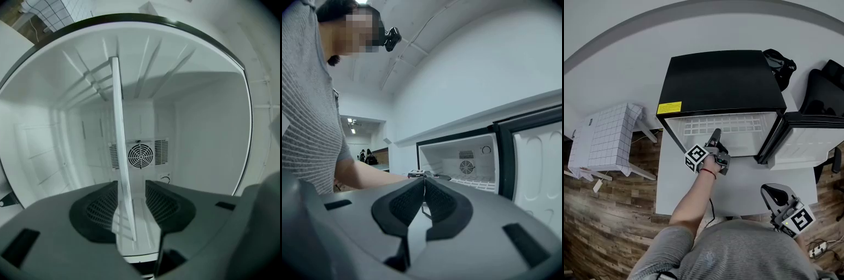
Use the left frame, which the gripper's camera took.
[request] Judging from the image, how far is the fan grille at pixel (140, 155) from the spot at (55, 127)? Roughly is fine. Tell me briefly.
[reply] Approximately 11 inches.
[request] Tell me how far into the scene the shelf at pixel (118, 136) sits, measured from the camera. Roughly is fine. Answer in a sentence.
[reply] It's 3 inches away.
[request] The fan grille at pixel (140, 155) closer than the spot at (197, 81)? Write 1 for yes and 0 for no.
[reply] 0
[request] Please tell me the depth of the spot at (160, 71) as seen from the camera. Roughly is fine. Tell me briefly.
[reply] Roughly 4 inches.
[request] Tell me the distance from the camera to the spot at (187, 126). Roughly is fine. Tell me briefly.
[reply] Estimated at 9 inches.
[request] Tell me the distance from the viewpoint to the spot at (140, 148). Roughly is fine. Tell me briefly.
[reply] About 10 inches from the camera.
[request] Estimate how far from the lens the spot at (55, 127) is. Roughly is fine. Tell me briefly.
[reply] About 7 inches from the camera.
